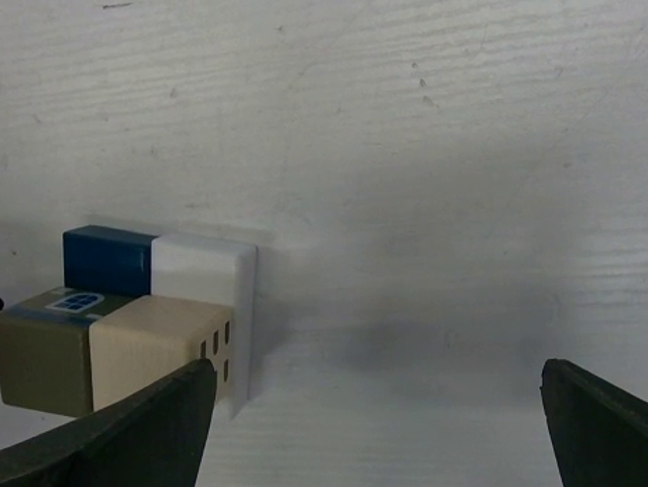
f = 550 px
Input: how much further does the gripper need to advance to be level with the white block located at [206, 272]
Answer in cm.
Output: Roughly 3.1 cm.
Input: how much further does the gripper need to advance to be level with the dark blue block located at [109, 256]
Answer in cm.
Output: Roughly 3.7 cm.
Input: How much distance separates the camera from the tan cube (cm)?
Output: Roughly 14.7 cm.
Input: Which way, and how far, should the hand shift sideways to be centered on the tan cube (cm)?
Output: Left by 6.5 cm.
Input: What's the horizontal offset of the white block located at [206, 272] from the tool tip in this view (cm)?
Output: Left by 5.4 cm.
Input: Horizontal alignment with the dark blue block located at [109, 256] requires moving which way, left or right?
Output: Left.
